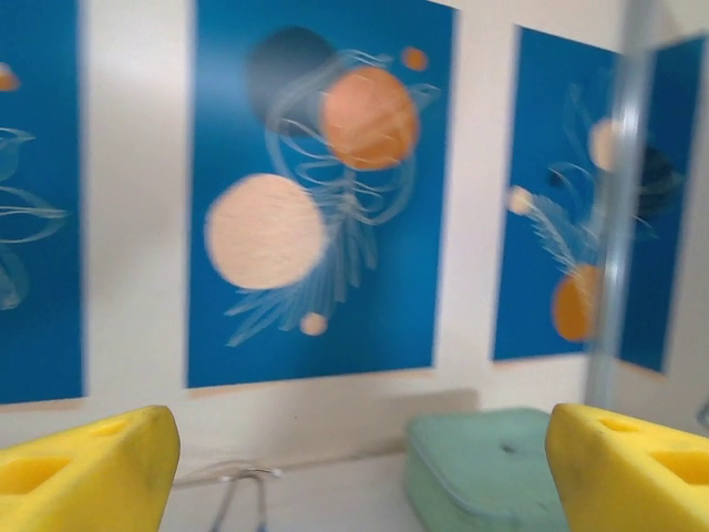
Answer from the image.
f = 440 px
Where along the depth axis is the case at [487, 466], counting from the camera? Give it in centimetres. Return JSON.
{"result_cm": 52.9}
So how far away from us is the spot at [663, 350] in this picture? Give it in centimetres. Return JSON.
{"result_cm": 80.6}
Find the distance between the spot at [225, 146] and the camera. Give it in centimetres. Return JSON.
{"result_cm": 60.5}
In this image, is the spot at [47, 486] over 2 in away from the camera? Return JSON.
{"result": true}
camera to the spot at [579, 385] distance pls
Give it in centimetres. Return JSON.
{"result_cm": 91.6}
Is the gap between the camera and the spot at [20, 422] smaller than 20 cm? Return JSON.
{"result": false}
